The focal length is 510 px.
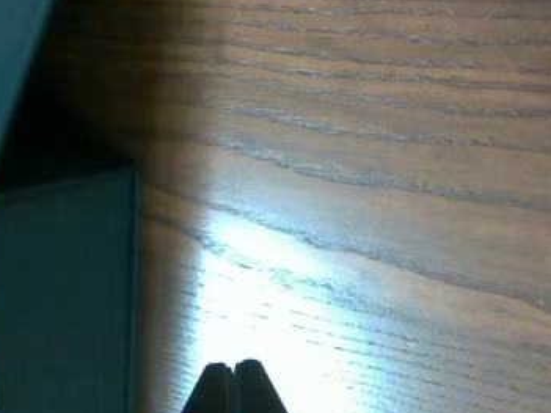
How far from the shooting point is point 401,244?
0.18 metres

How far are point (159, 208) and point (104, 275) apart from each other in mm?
37

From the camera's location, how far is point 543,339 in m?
0.17

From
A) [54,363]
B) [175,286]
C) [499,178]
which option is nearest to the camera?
[499,178]

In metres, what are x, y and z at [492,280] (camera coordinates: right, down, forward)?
(0.071, 0.025, 0.176)

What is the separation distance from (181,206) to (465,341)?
119mm

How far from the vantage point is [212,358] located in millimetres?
223

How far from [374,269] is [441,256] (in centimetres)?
2.4

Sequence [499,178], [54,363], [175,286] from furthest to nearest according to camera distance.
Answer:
[175,286] → [54,363] → [499,178]

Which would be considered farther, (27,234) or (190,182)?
(190,182)

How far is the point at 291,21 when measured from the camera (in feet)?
0.59

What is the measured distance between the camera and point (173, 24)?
19.7cm

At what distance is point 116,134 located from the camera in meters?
0.22

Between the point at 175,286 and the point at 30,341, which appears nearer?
the point at 30,341

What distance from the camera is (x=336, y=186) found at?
18.8 cm

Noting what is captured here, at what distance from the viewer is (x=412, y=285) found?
0.18m

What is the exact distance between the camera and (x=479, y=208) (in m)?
0.17

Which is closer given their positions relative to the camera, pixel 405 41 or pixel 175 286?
pixel 405 41

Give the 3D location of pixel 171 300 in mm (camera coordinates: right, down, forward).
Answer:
(-46, 42, 224)

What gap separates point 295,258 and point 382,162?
0.05m

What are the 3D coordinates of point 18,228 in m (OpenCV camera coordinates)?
(-0.088, 0.007, 0.165)

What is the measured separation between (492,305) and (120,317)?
5.87 inches

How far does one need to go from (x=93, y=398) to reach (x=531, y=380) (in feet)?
0.56
